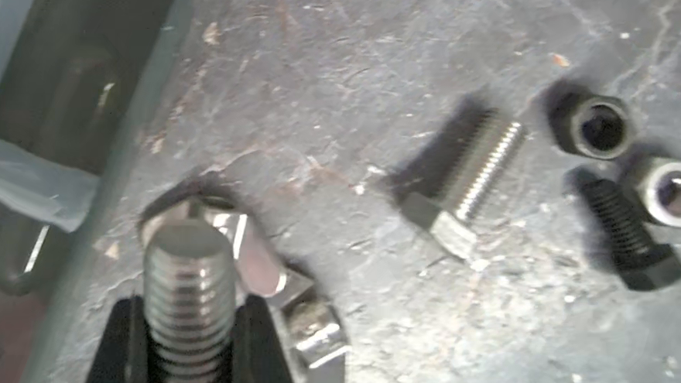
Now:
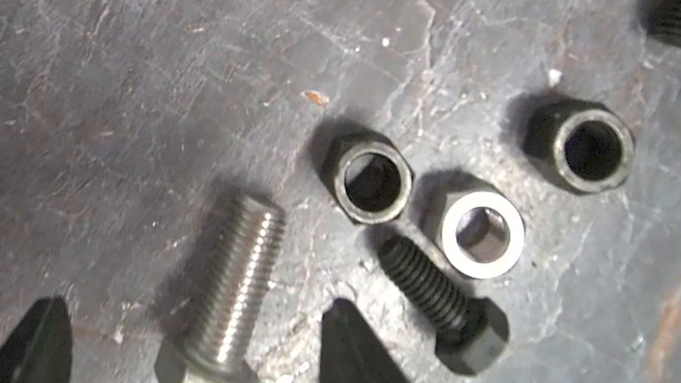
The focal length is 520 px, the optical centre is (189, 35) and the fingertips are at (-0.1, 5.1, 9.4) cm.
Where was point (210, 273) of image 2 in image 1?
[450, 159]
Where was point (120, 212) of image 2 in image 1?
[385, 98]
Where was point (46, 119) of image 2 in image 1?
[346, 14]
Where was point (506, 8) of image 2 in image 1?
out of view
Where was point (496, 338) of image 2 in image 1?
[677, 267]
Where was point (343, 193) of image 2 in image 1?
[578, 129]
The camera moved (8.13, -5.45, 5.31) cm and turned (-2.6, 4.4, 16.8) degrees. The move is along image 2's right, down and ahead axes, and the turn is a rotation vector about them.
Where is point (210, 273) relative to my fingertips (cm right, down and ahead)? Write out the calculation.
Match in image 1: (450, 159)
Lens distortion: small
With the camera's turn undone = (450, 159) rotated by (2.6, -4.4, -16.8) degrees = (421, 59)
Disparity in y = 59 − 273 = -214 px
Pixels from centre = 59 − 35 = 24 px
Depth = (focal length × move down − pixels from centre × move ahead) ÷ disparity = (520 × (-5.45) − 24 × 5.31) ÷ (-214) = (-2834 − 127.44) ÷ (-214) = -2961.44 ÷ (-214) = 13.8 cm
Right of the camera ≈ 0.6 cm
Down from the camera ≈ 5.9 cm
Offset = (right, down, depth) − fingertips = (0.6, 5.9, 13.8) − (-0.1, 5.1, 9.4) = (0.7, 0.8, 4.4) cm
Is that point where the fingertips would close? no
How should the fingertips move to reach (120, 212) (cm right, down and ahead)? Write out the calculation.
Match in image 1: (385, 98)
Lens distortion: small
With the camera's turn undone = (385, 98) rotated by (2.6, -4.4, -16.8) degrees = (347, 21)
Disparity in x = 347 − 120 = 227 px
Pixels from centre = 347 − 189 = 158 px
Depth = (focal length × move right − pixels from centre × move ahead) ÷ disparity = (520 × 8.13 − 158 × 5.31) ÷ 227 = (4227.6 − 838.98) ÷ 227 = 3388.62 ÷ 227 = 14.9 cm
Right of the camera ≈ -2.0 cm
Down from the camera ≈ 4.7 cm
Offset = (right, down, depth) − fingertips = (-2.0, 4.7, 14.9) − (-0.1, 5.1, 9.4) = (-1.9, -0.4, 5.5) cm
Is that point where the fingertips would close? no
